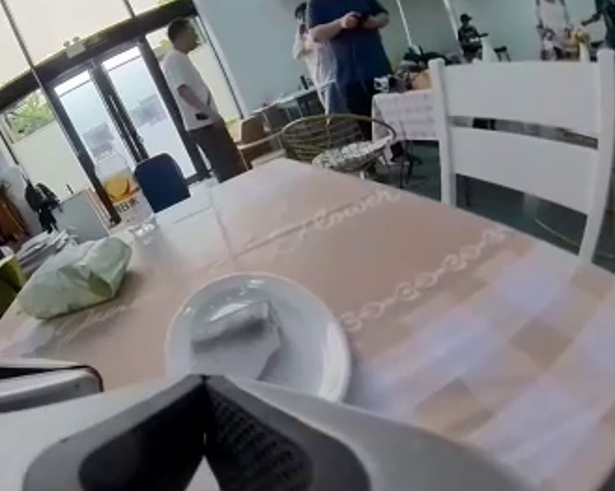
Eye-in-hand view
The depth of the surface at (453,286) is 22 centimetres.
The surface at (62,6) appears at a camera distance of 210 centimetres.
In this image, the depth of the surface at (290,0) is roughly 347 centimetres.
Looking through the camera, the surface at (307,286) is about 25 centimetres away.
